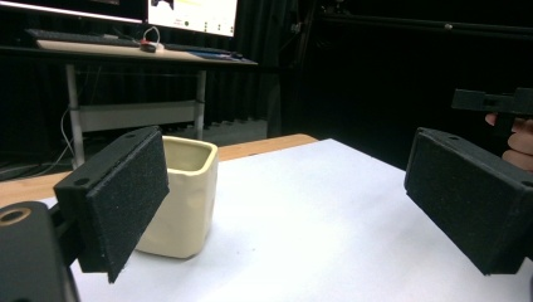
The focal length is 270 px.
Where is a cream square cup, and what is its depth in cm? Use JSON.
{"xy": [172, 238], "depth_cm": 27.0}
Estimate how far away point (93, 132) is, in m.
1.856
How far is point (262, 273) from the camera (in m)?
0.291
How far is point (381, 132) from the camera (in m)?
1.367
